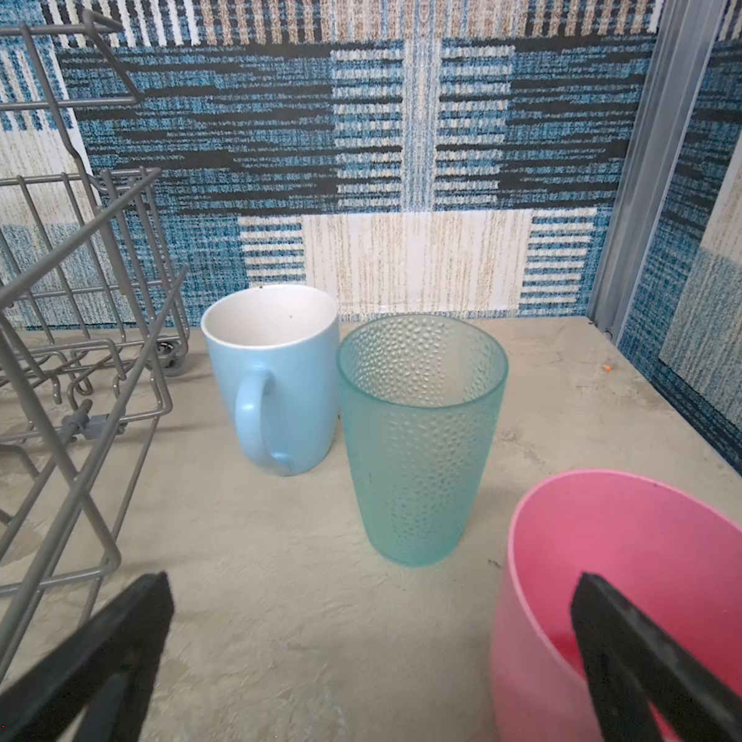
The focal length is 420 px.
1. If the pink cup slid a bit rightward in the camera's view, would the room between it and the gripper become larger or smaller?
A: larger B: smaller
A
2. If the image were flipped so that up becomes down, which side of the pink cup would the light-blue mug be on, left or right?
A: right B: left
B
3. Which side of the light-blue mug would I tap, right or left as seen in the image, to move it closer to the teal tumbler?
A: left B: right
A
